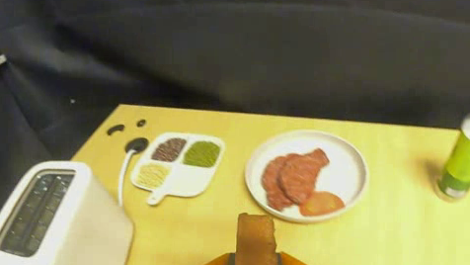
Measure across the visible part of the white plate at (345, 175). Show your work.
True size ≈ 20.9 cm
Edges: (245, 176), (367, 176)
Apparent size = 367 - 245 = 122 px
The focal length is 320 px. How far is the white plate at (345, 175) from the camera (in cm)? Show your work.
Depth = focal length × true size / apparent size = 320 × 20.9 / 122 = 54.8 cm
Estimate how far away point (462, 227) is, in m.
0.426
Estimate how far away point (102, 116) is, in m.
0.888
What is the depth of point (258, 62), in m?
0.660
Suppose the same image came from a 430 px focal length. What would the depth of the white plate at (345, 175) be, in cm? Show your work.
Depth = focal length × true size / apparent size = 430 × 20.9 / 122 = 73.7 cm
